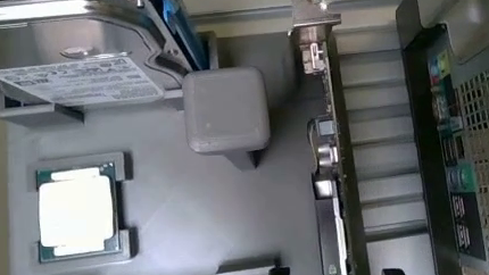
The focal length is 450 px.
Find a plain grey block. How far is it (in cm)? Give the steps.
Pixel: (226, 110)
Edge pixels: (222, 68), (230, 154)
Span in the image = sqrt((230 - 222)^2 + (154 - 68)^2) = 86 px
Actual span: about 3.0 cm
Depth = focal length * actual span / span in the image = 450 * 3.0 / 86 = 15.7 cm
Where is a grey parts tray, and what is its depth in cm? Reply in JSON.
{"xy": [156, 180], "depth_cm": 28.3}
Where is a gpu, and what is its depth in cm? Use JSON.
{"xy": [334, 180], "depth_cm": 21.4}
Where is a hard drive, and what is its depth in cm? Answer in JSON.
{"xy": [56, 55], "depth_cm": 18.4}
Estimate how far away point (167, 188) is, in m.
0.282
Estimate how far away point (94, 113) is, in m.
0.287
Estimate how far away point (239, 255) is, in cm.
27.9
